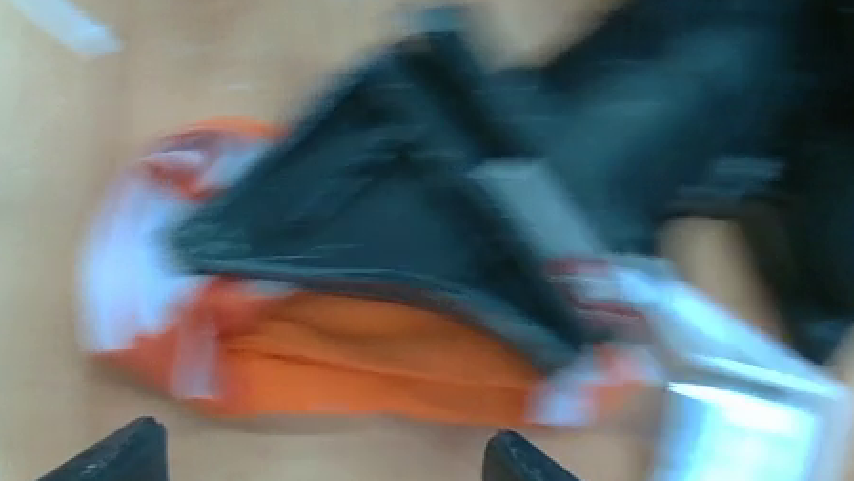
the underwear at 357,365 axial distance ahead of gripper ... 8.8 cm.
